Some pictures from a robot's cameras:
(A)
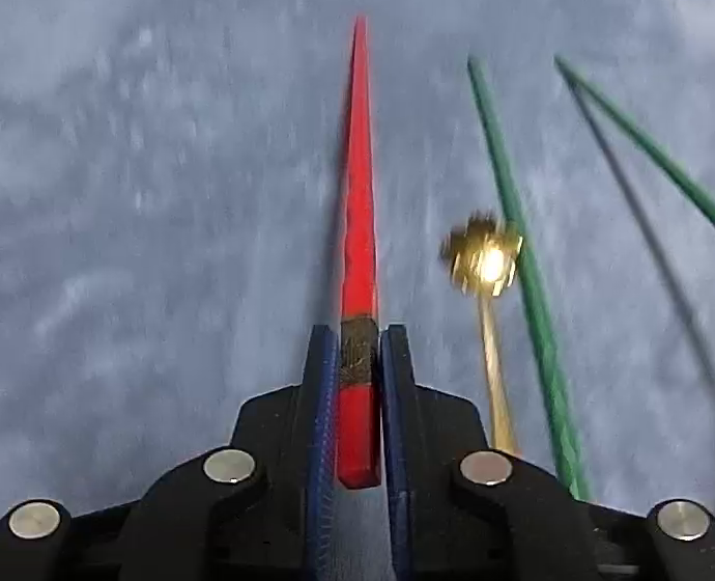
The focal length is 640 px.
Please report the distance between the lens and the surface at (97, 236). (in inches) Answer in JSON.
{"answer_in": 9}

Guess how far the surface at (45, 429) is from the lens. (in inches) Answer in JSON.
{"answer_in": 8}

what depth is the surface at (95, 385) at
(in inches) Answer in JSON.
{"answer_in": 8}

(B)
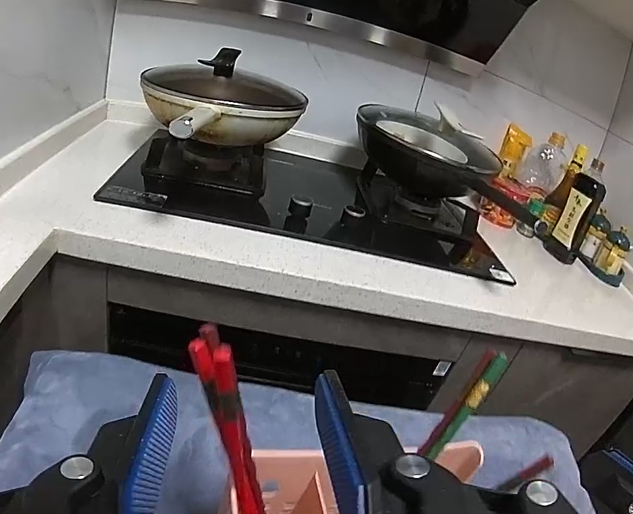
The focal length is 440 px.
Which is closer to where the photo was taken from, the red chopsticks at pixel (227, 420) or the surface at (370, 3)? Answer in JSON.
{"answer": "red chopsticks at pixel (227, 420)"}

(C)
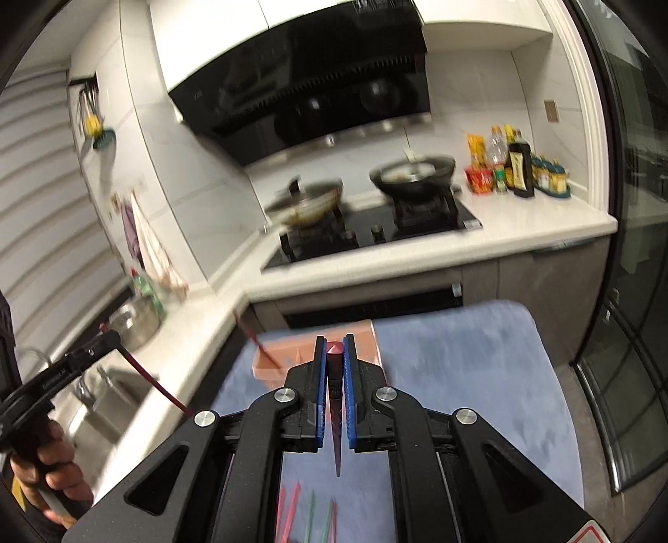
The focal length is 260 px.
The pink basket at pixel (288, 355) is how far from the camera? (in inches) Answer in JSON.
{"answer_in": 16}

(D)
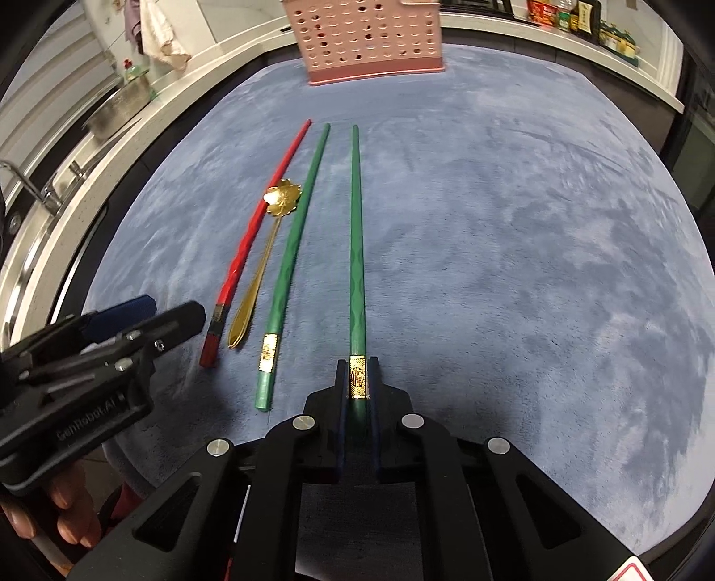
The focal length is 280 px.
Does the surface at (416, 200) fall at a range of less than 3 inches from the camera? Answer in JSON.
{"answer": false}

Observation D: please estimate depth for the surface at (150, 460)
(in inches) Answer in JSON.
{"answer_in": 5}

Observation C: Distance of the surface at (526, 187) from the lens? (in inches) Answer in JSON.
{"answer_in": 29}

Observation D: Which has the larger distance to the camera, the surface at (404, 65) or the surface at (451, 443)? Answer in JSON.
{"answer": "surface at (404, 65)"}

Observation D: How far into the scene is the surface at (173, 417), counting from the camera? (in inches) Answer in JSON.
{"answer_in": 5}

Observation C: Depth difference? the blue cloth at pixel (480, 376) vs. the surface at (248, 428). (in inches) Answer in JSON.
{"answer_in": 12}

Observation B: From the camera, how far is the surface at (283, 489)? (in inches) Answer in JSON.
{"answer_in": 11}

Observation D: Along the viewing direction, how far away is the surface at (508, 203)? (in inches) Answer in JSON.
{"answer_in": 6}

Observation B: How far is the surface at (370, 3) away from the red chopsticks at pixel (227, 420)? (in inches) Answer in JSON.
{"answer_in": 37}

